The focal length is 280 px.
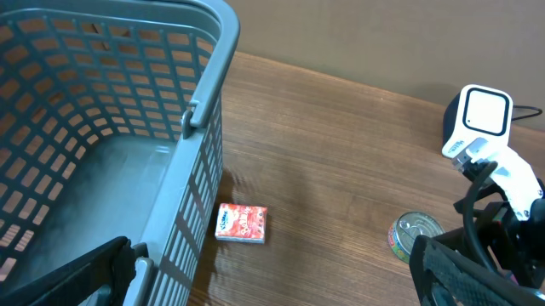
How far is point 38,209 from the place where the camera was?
37.6 centimetres

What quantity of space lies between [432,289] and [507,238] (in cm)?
23.5

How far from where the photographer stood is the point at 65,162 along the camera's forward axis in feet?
1.354

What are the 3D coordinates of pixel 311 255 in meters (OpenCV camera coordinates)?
(0.058, 0.154, 0.417)

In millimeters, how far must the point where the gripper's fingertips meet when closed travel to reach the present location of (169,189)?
102

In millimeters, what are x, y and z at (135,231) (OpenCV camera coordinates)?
(-201, 114, 403)

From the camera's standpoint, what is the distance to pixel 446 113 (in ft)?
1.831

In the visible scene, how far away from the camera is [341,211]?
1.500 feet

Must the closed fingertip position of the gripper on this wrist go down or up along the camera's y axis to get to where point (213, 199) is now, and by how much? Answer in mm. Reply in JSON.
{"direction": "down", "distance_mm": 31}

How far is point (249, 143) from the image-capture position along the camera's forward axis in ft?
1.727

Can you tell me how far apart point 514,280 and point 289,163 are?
332 mm

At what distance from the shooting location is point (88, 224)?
0.402 metres

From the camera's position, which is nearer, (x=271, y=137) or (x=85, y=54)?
(x=85, y=54)

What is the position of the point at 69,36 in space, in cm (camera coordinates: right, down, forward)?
(-24.8, -14.3, 33.2)

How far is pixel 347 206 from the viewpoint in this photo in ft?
1.517

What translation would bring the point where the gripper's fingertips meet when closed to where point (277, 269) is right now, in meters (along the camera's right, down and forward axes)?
(0.007, 0.136, 0.310)

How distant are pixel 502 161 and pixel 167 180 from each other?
30.4 cm

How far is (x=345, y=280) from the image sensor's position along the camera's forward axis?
399mm

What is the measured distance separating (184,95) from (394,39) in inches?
16.61

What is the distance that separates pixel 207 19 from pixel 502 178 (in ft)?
1.088

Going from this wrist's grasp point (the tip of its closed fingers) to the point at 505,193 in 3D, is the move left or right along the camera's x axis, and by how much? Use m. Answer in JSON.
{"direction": "right", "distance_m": 0.227}

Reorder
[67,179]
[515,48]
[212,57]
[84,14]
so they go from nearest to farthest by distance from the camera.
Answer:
[212,57] → [84,14] → [67,179] → [515,48]

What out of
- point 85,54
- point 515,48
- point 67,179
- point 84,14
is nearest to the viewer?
point 84,14

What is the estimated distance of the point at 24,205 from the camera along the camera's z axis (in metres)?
0.354

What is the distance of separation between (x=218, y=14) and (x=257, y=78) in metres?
0.360

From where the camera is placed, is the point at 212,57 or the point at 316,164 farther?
the point at 316,164

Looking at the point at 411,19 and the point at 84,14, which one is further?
the point at 411,19
